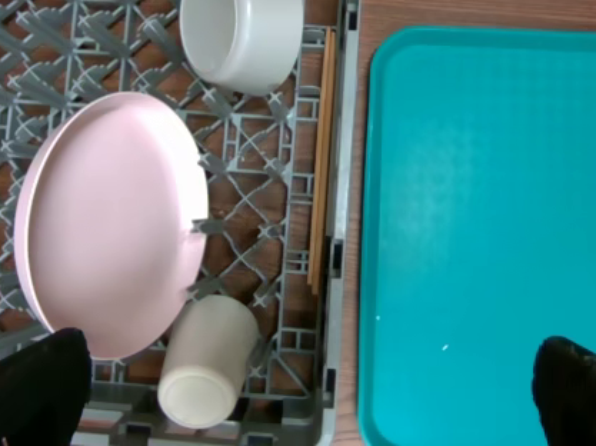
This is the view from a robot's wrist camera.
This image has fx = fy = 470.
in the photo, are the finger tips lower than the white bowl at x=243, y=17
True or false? True.
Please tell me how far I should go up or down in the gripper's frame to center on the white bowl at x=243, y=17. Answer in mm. It's 38 millimeters up.
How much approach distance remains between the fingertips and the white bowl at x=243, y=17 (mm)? About 275 millimeters.
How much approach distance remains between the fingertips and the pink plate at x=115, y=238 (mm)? About 209 millimeters.
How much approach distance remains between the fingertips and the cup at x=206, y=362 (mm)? About 174 millimeters.
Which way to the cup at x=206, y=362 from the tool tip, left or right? Left!
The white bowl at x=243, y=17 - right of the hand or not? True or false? false
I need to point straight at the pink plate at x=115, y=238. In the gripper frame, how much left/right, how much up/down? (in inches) You'd move 5.6 inches to the left and 4.1 inches down.
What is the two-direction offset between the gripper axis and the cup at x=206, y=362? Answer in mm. In the tool frame, pointing the fingers straight at the cup at x=206, y=362 calls for a shift of 78 millimeters to the left and 186 millimeters down.
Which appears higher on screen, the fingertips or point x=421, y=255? Point x=421, y=255 is higher in the photo.
